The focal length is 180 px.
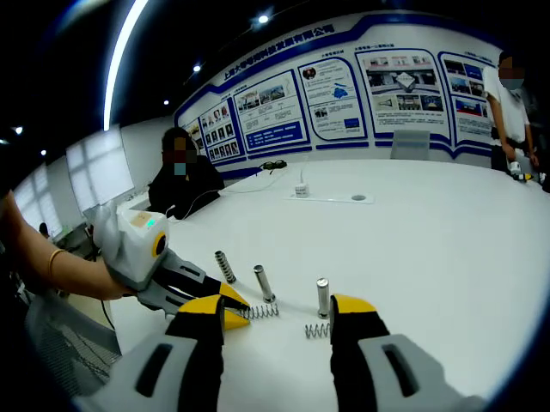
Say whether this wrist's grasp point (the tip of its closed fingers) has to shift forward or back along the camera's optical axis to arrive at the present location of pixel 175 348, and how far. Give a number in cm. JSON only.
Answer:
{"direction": "back", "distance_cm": 8.1}

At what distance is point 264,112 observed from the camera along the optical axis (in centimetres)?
237.5

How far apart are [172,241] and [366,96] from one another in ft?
7.149

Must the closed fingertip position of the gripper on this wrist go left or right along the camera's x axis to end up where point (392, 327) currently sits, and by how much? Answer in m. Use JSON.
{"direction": "right", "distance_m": 0.119}

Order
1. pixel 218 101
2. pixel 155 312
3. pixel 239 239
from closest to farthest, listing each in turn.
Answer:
pixel 155 312 → pixel 239 239 → pixel 218 101

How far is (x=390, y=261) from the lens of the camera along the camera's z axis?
0.227 meters

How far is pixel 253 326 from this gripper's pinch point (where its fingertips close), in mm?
103

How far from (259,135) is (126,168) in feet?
11.394

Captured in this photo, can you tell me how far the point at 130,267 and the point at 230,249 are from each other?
9.84 inches

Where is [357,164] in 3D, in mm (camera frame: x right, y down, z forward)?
(403, -243, 828)

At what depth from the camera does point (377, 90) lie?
142.2cm

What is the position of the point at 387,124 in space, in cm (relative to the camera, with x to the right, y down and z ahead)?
(121.4, -97.5, 157.1)

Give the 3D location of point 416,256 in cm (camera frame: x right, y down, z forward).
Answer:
(21.6, 6.9, 21.5)

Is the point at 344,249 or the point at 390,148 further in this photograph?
the point at 390,148

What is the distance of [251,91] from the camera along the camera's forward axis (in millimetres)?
2296

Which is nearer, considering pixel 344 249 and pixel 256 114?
pixel 344 249

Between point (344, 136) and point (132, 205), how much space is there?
2615mm

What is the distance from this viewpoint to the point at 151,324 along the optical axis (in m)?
0.190

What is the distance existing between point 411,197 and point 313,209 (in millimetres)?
276

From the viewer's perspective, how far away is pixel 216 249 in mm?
375

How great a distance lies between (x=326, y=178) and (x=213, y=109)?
3.183 meters

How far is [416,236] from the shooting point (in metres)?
0.253

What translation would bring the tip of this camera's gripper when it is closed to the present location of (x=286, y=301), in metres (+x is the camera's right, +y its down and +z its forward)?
(0.007, 0.055, 0.089)

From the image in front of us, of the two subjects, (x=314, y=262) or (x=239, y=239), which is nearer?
(x=314, y=262)

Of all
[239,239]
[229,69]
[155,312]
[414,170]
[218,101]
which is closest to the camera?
[155,312]

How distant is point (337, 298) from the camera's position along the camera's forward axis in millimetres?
94

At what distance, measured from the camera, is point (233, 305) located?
0.203m
